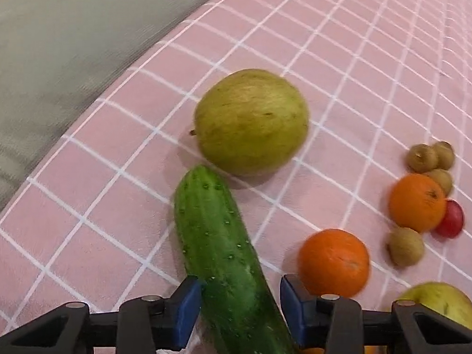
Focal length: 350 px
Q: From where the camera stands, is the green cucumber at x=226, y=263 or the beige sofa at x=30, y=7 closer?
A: the green cucumber
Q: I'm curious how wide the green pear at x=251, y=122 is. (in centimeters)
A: 6.3 cm
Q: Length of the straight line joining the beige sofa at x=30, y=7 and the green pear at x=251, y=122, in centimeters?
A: 26.3 cm
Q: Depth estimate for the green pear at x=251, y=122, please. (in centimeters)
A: 18.5 cm
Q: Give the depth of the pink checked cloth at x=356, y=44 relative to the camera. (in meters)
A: 0.324 m
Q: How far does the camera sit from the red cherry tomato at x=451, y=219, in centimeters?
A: 23.7 cm
